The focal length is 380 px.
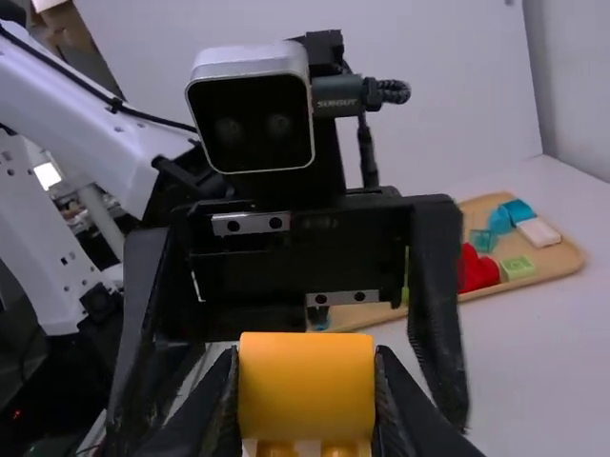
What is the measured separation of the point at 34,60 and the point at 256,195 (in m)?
0.23

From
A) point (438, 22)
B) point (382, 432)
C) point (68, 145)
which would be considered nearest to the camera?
point (382, 432)

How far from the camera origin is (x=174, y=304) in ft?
0.51

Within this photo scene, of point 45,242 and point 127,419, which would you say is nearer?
point 127,419

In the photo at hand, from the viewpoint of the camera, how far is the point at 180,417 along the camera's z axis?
62mm

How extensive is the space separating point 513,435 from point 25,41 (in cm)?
50.5

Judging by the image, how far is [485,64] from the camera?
0.69 m

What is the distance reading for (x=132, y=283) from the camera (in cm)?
13.7

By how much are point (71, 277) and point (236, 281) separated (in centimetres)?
27.2

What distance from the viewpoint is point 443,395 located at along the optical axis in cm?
11.1

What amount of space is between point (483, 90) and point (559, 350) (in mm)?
529

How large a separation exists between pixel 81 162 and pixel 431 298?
25.9cm

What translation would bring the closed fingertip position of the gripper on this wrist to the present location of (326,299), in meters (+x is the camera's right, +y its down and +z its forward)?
(0.009, -0.002, 0.088)

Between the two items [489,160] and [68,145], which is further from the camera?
[489,160]

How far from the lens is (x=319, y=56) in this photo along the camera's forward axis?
13.0cm

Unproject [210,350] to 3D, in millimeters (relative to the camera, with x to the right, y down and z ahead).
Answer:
(-148, 182, 574)

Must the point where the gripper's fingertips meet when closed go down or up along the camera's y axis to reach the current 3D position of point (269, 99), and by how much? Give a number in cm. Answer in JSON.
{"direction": "up", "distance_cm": 7.8}

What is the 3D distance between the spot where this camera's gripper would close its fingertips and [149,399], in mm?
63

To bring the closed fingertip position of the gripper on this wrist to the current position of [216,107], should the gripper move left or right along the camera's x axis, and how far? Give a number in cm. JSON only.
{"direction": "left", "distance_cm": 3.0}

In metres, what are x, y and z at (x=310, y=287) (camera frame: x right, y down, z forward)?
(0.002, 0.026, 0.179)

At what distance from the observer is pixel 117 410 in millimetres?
106

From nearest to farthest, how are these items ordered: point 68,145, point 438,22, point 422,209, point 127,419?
point 127,419 < point 422,209 < point 68,145 < point 438,22

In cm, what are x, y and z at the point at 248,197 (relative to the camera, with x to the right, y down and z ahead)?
(-2.6, -1.6, 17.1)

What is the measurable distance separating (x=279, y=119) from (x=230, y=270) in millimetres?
80

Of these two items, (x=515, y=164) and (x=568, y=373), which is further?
(x=515, y=164)

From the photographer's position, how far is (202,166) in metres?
0.27

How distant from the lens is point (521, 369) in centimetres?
36.7
